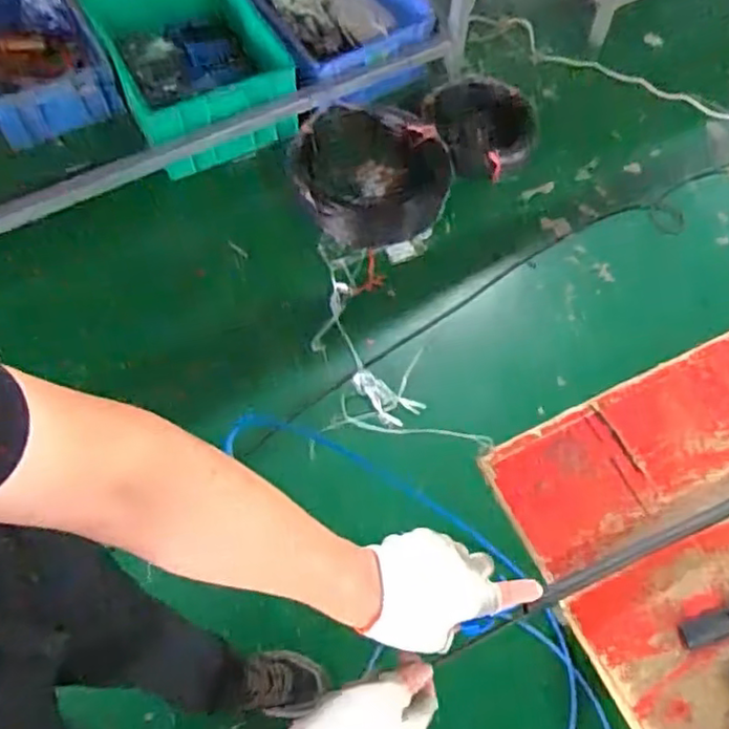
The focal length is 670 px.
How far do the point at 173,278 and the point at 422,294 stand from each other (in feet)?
2.008

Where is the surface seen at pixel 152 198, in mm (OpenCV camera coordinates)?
(-536, -418, 1735)

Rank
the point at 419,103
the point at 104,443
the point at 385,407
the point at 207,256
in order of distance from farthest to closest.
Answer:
1. the point at 419,103
2. the point at 207,256
3. the point at 385,407
4. the point at 104,443

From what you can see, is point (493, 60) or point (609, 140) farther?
point (493, 60)

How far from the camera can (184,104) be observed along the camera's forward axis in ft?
5.575

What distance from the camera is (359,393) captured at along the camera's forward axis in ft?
5.068

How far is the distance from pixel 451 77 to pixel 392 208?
19.56 inches

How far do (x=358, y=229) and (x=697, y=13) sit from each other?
50.96 inches

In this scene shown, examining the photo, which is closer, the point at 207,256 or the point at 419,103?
the point at 207,256

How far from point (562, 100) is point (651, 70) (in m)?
0.344

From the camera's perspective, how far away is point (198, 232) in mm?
1708

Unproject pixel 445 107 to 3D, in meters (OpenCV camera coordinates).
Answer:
(0.224, -0.708, 1.889)

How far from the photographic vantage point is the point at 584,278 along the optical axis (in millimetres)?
1685

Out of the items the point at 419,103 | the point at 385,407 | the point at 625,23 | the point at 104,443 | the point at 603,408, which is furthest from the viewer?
the point at 625,23

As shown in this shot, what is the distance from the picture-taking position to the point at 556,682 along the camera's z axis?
128.0 cm

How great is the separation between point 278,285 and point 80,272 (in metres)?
0.467

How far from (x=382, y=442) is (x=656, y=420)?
0.824 metres

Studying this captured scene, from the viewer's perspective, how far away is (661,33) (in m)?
2.106

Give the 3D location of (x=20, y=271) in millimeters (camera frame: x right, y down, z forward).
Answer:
(-794, -215, 1583)

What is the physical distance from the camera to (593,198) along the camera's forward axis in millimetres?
1851

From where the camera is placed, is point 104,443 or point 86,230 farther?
point 86,230

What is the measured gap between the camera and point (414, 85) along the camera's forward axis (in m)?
1.954

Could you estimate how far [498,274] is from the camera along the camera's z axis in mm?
1710
